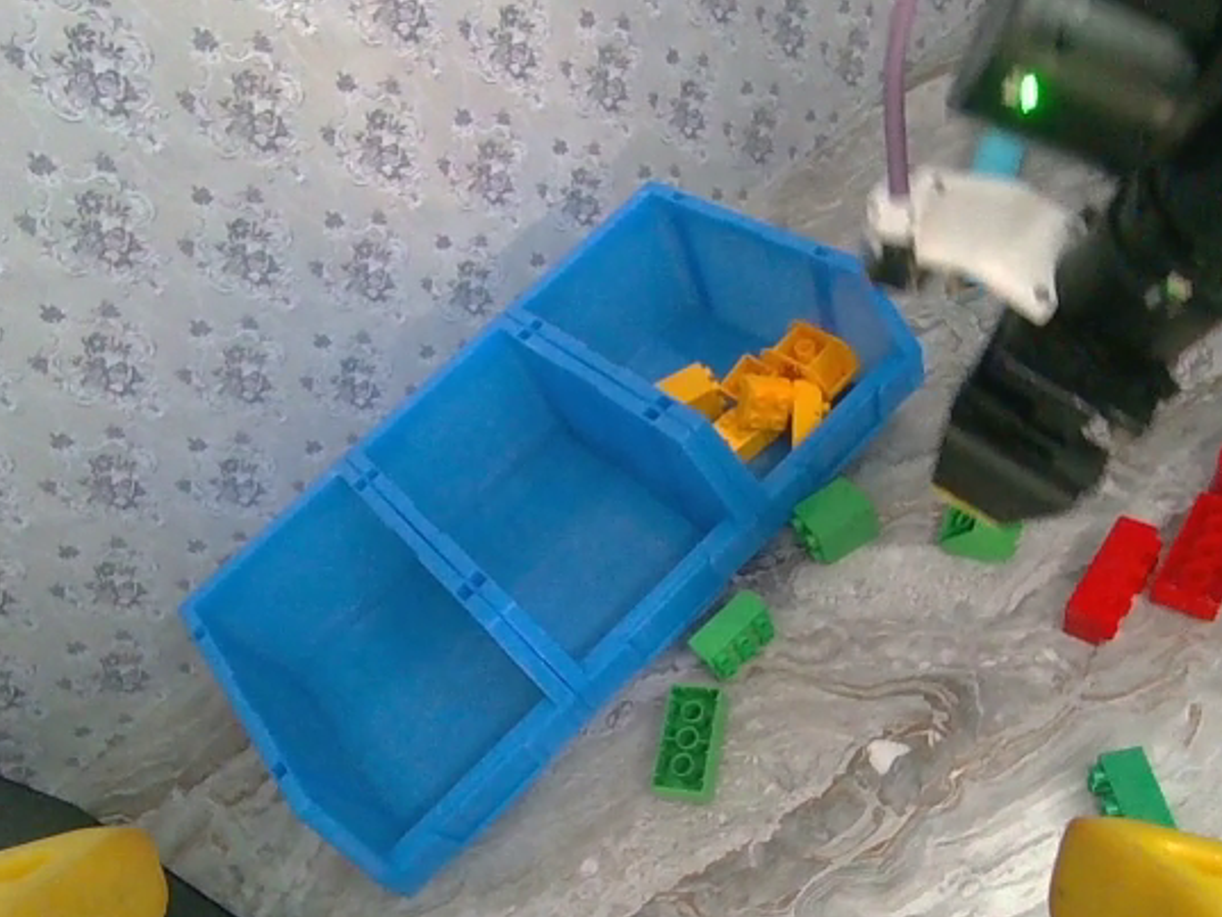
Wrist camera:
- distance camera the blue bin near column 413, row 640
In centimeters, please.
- 65.0 centimeters
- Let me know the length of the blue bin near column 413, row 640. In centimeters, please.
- 45.6 centimeters
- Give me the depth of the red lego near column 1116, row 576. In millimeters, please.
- 462 millimeters
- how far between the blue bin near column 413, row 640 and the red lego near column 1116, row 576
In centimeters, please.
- 44.8 centimeters
